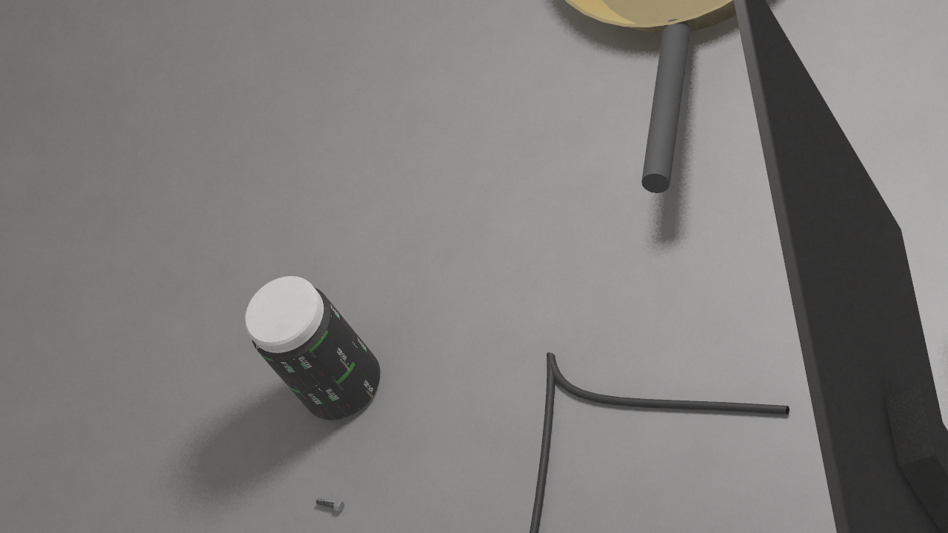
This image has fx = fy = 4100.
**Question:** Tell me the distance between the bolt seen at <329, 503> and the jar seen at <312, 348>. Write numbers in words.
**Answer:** Thirteen centimetres.

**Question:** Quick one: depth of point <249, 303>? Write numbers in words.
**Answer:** Three hundred nineteen centimetres.

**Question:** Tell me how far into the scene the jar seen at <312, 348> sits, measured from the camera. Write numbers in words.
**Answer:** Three hundred sixteen centimetres.

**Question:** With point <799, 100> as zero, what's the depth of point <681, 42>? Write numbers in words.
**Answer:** Forty-seven centimetres.

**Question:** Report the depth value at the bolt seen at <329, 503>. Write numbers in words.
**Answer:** Three hundred twenty centimetres.

